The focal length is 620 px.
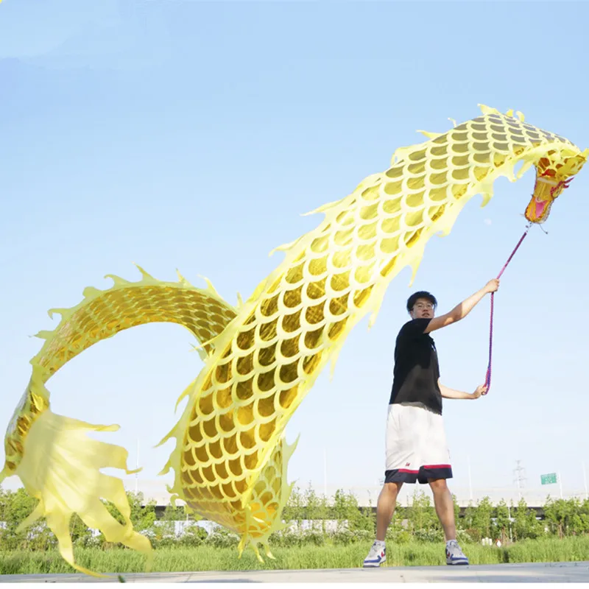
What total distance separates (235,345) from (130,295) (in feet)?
3.49

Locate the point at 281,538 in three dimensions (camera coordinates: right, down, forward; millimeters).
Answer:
(-157, 2982, 7547)

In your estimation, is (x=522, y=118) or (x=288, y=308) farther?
(x=522, y=118)

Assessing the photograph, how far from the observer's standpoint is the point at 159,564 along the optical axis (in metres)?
4.92

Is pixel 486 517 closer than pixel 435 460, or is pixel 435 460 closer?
pixel 435 460

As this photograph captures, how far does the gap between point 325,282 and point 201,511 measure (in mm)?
1324

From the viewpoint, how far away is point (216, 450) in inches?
109

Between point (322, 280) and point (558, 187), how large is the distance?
1.76 meters

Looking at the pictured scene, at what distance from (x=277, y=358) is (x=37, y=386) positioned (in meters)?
1.05

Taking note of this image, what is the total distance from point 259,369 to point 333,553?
2990 mm

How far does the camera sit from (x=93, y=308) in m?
3.41

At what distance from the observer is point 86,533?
7414 millimetres

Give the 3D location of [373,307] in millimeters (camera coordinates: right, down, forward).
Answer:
(327, 53, 2551)

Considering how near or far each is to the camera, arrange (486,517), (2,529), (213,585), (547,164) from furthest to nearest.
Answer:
(486,517), (2,529), (547,164), (213,585)

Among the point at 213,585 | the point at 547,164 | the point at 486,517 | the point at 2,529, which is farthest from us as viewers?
the point at 486,517

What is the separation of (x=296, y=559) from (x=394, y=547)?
1.08m

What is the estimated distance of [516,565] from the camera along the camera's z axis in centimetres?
340

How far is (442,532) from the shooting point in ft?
26.9

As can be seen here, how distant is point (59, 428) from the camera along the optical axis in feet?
8.43

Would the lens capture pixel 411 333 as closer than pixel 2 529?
Yes

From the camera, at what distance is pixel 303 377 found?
8.55ft

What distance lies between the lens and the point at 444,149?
2.98 metres

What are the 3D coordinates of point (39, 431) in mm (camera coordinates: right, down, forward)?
(-1071, 577, 2594)
